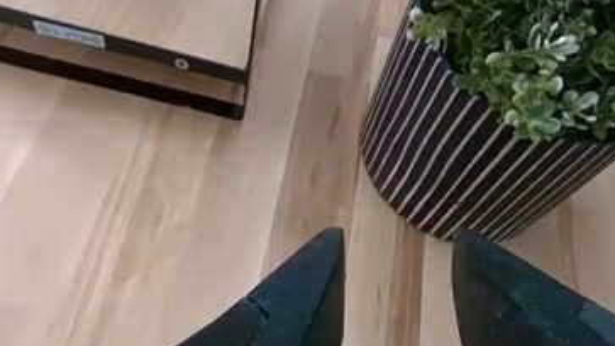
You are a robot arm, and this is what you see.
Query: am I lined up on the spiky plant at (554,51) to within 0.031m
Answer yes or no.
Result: no
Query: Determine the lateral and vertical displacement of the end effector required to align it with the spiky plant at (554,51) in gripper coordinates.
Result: right: 2.3in, up: 1.0in
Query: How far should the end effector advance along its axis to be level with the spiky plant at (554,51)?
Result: approx. 3.7in
